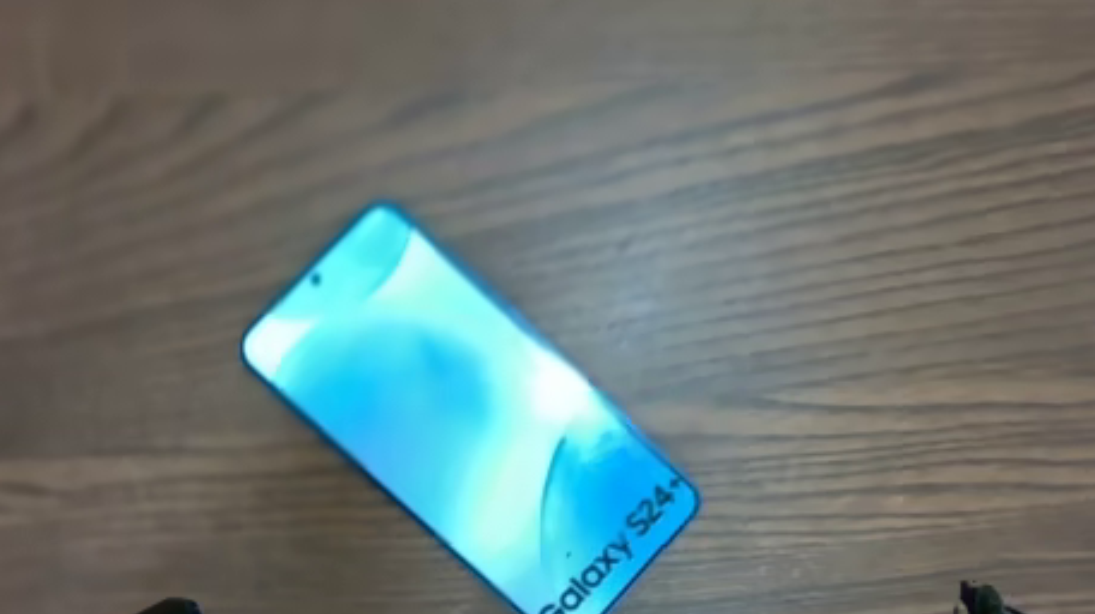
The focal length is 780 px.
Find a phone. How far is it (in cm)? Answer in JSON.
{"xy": [471, 420], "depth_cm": 27.0}
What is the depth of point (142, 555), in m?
0.27
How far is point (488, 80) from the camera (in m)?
0.28
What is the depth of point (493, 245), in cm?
28.2
